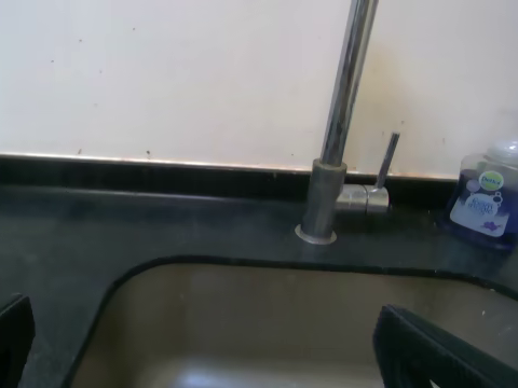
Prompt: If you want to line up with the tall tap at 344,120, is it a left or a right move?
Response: Right

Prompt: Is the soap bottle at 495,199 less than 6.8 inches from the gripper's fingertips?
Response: Nope

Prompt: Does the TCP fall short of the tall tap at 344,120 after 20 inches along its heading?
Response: Nope

